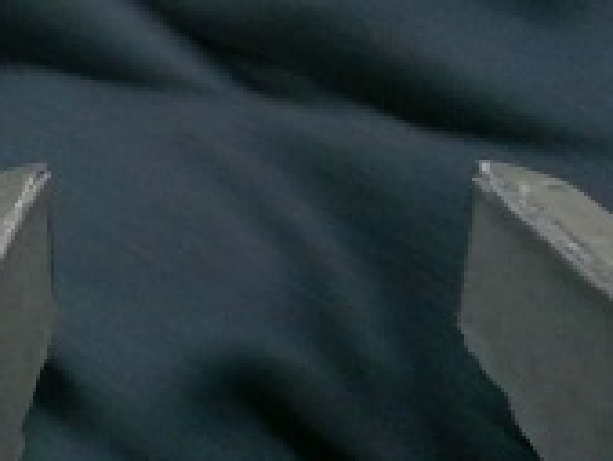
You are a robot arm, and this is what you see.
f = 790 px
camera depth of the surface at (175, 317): 16.0 cm
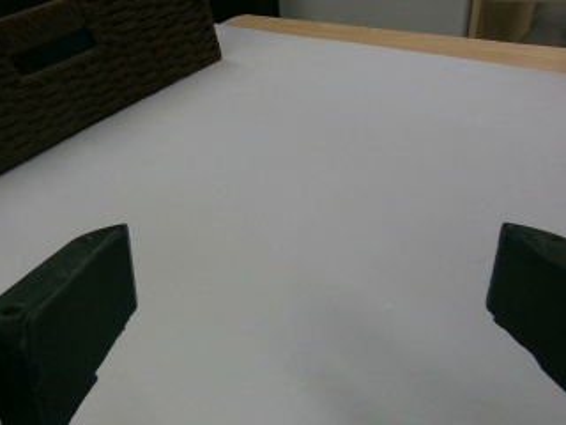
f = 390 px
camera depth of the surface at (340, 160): 29.6 cm
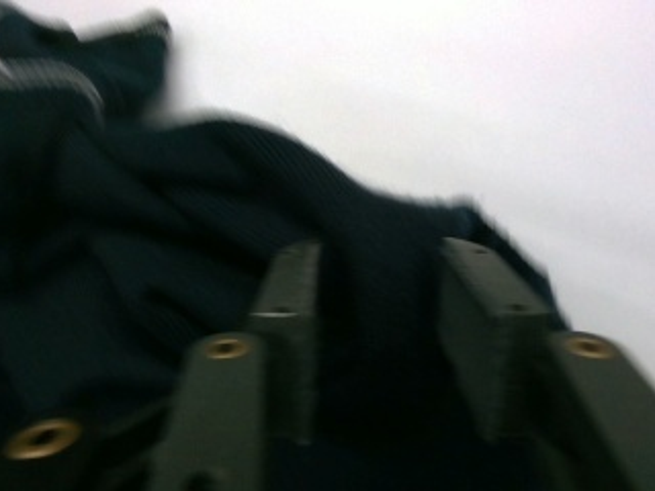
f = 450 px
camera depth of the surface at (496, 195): 18.5 cm
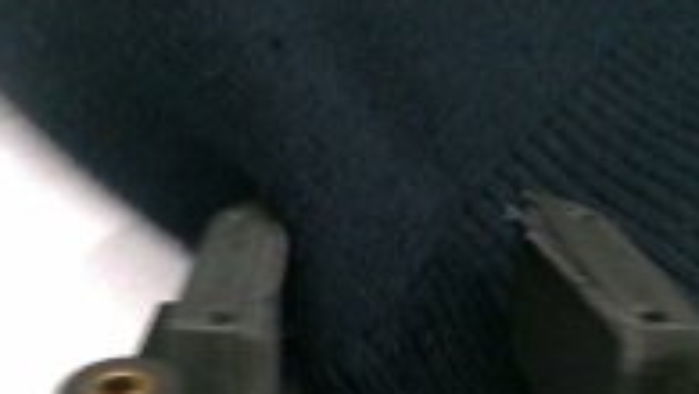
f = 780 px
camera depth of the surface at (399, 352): 9.4 cm
